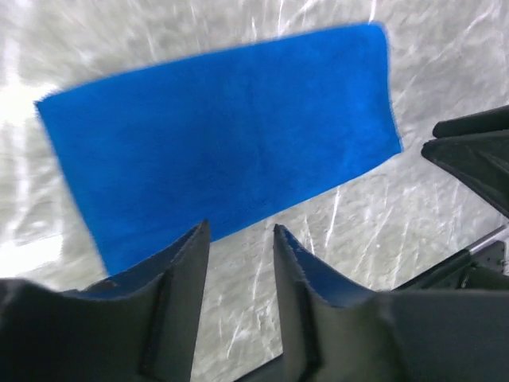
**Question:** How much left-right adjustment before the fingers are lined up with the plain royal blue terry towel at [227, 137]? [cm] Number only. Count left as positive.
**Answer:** +1.8

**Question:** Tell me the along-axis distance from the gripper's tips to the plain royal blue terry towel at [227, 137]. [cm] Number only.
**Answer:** 12.3

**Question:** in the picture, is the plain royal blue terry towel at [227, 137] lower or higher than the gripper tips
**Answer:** higher

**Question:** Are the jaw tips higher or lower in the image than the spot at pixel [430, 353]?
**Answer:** higher

